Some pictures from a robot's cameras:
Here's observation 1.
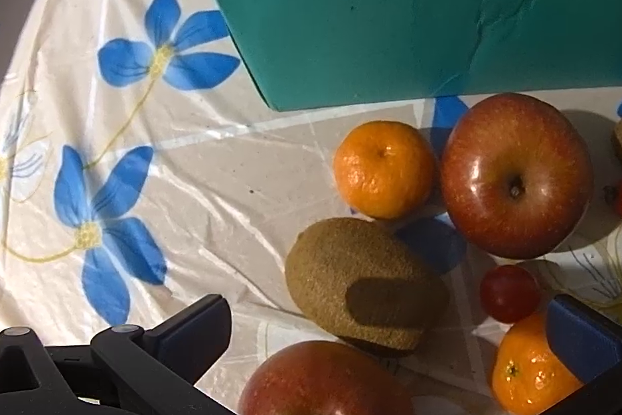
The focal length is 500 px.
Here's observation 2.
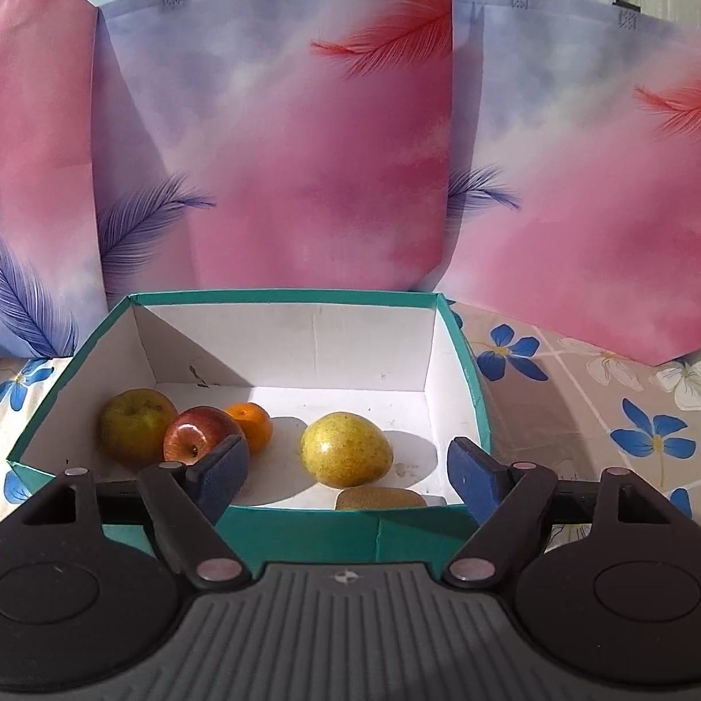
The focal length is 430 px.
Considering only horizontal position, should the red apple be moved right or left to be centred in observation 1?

Left

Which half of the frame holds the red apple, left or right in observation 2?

Left

